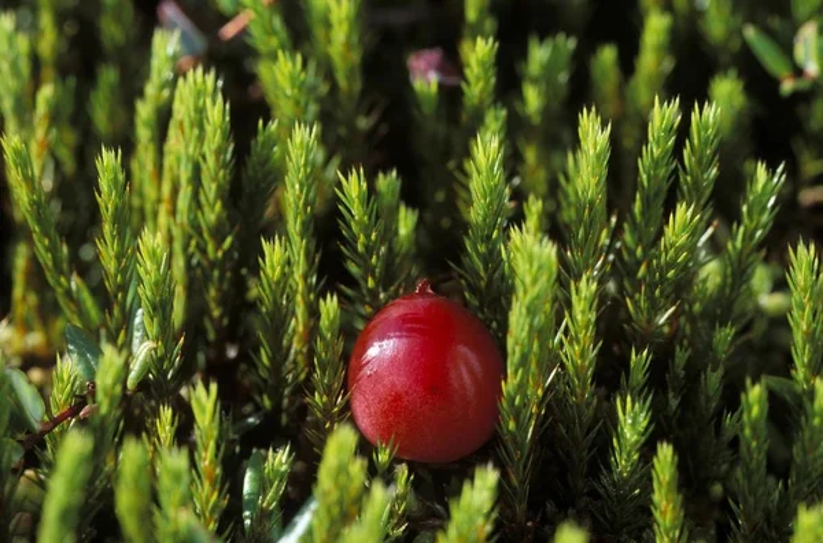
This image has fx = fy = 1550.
Which one is closer to the lens, the point at (191, 151) or the point at (45, 54), in this image?
point at (191, 151)
depth from camera for the small green leaf at (253, 488)
[centimeters] No need to be exact. Just the number.
11
Please determine how far apart the point at (191, 151) and the small green leaf at (253, 488) are. [centimeters] No need to be exact. Just the number.
3
